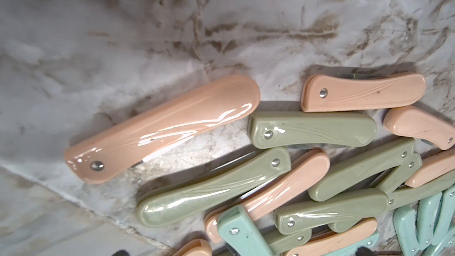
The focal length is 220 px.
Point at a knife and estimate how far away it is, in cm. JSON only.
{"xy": [223, 101], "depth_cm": 11.5}
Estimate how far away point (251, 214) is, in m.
0.156
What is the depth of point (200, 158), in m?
0.137
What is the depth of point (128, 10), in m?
0.096
